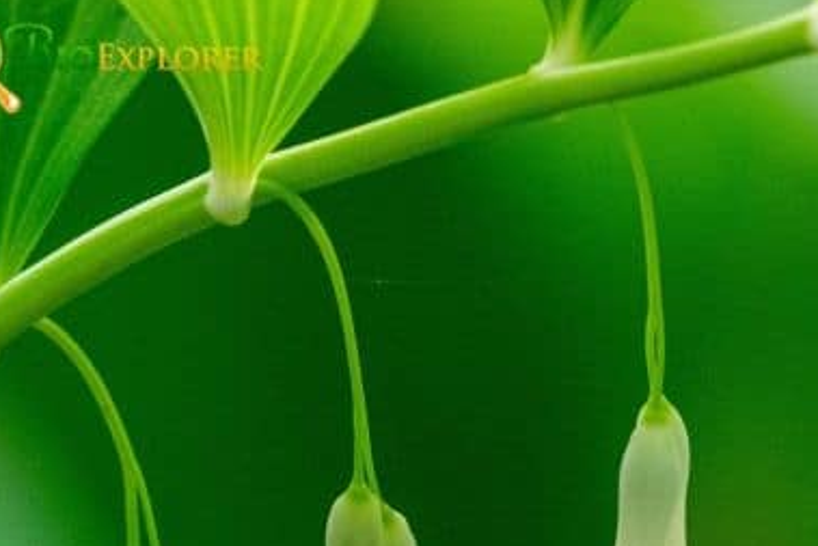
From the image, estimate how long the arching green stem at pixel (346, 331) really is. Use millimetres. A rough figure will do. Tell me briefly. 16 mm end to end.
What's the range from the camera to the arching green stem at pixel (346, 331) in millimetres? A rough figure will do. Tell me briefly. Roughly 143 mm.
